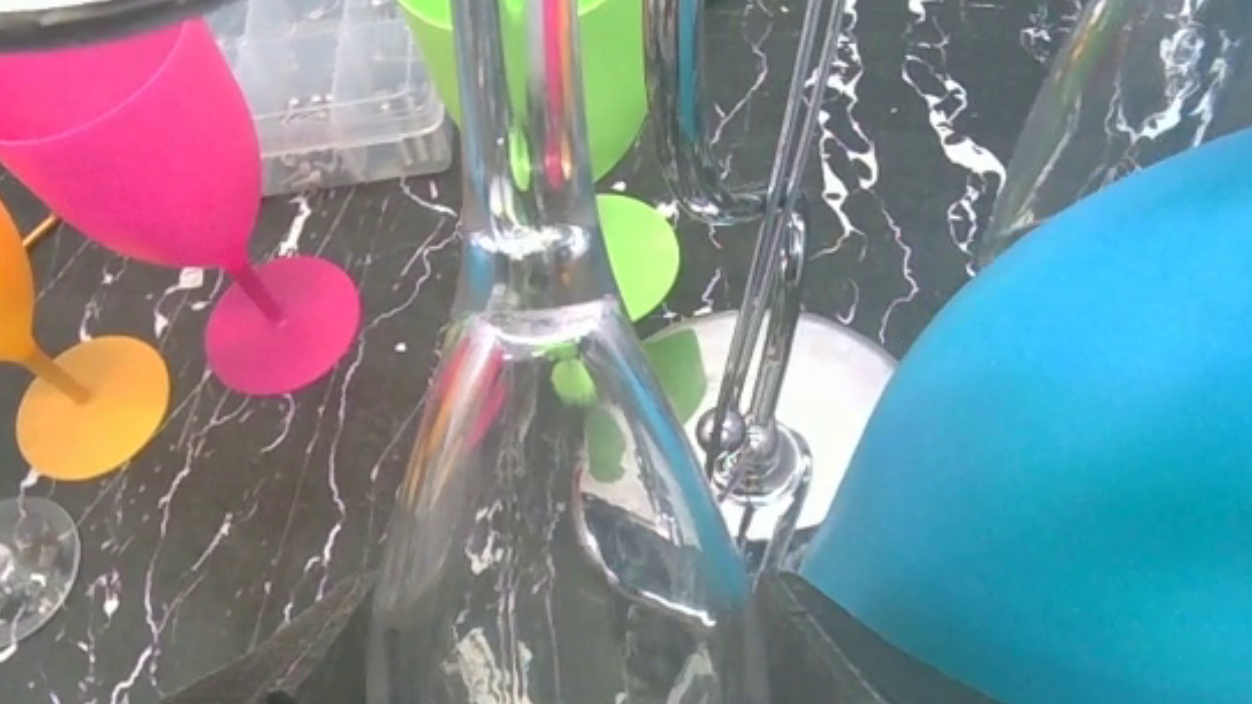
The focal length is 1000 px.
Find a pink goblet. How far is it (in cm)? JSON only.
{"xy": [111, 120], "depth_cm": 29.9}
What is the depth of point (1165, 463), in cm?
11.4
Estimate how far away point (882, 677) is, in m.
0.095
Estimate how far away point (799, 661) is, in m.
0.111
